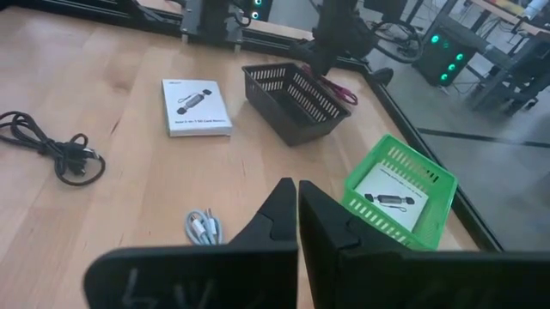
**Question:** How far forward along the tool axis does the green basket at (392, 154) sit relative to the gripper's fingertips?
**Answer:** About 30 centimeters

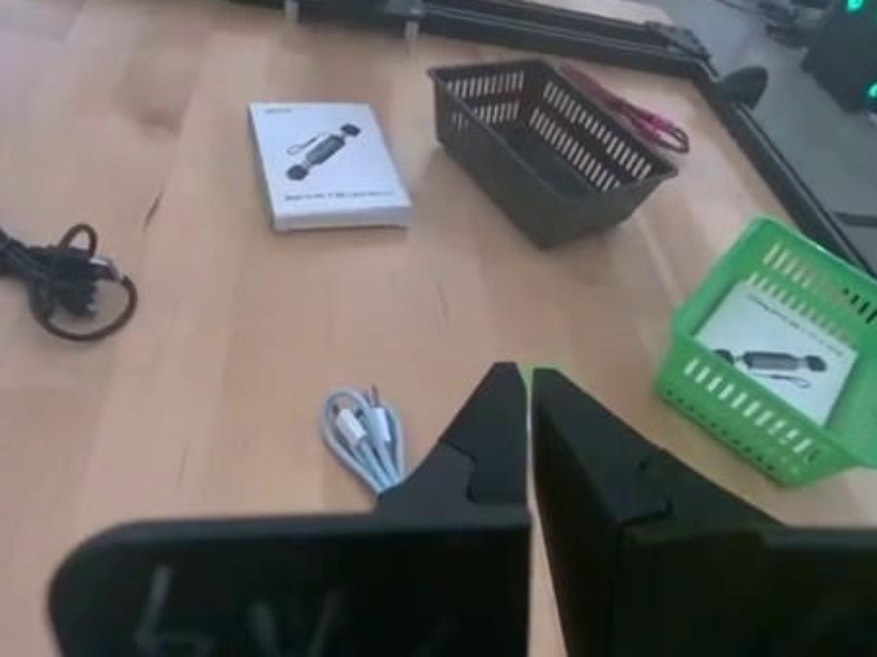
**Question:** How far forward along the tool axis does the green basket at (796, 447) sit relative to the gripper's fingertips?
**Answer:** About 17 centimeters

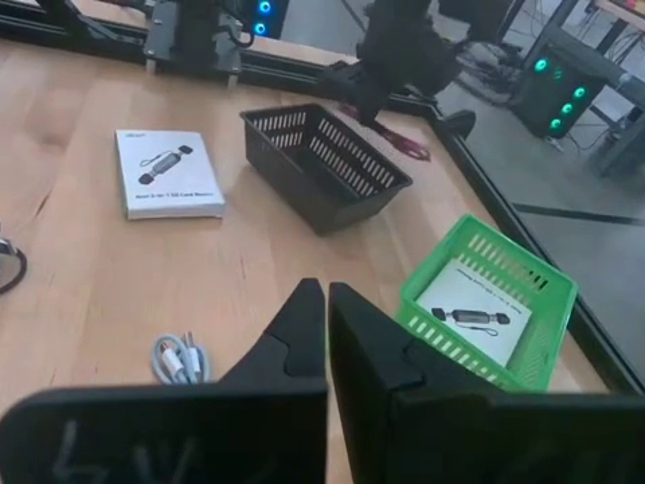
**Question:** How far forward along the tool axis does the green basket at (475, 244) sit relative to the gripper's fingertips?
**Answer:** About 29 centimeters

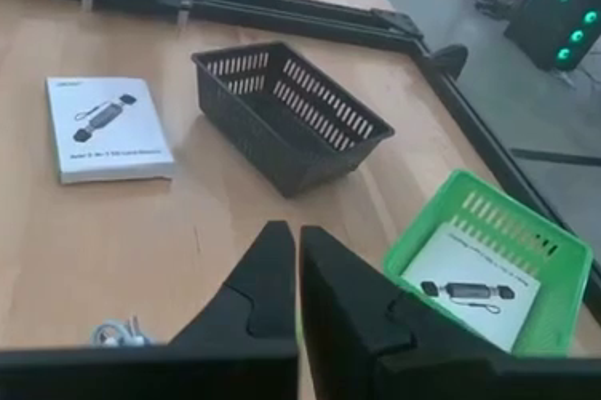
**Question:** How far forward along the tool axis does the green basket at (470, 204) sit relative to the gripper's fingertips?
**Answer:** About 29 centimeters

